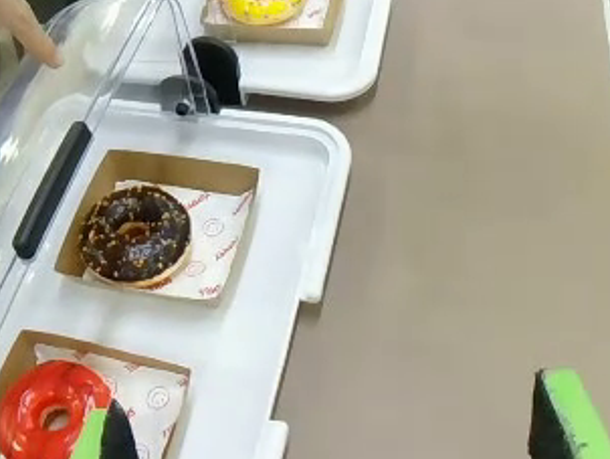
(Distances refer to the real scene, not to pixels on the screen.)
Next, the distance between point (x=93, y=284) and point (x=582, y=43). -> ~60.2 centimeters.
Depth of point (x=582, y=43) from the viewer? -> ~79.5 centimeters.
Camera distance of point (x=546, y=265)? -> ~61.5 centimeters.
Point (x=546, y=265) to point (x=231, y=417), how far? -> ~30.0 centimeters.
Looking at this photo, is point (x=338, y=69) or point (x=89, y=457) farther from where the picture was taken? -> Point (x=338, y=69).
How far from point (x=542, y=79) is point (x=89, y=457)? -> ~72.6 centimeters.
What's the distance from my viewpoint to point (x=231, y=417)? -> ~50.7 centimeters.
